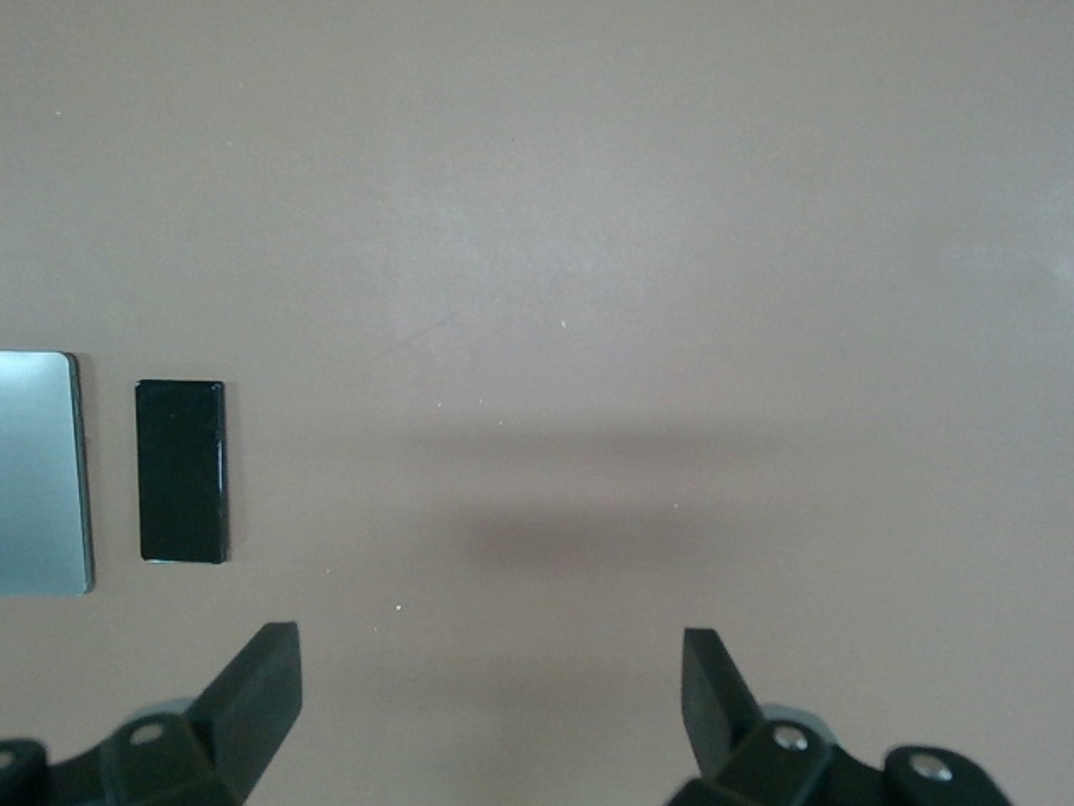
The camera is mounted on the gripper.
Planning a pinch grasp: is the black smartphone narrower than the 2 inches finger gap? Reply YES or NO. NO
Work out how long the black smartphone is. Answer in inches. 6.1
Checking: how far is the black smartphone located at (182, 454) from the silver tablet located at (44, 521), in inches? 5.5
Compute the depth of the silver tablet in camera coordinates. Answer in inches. 22.0
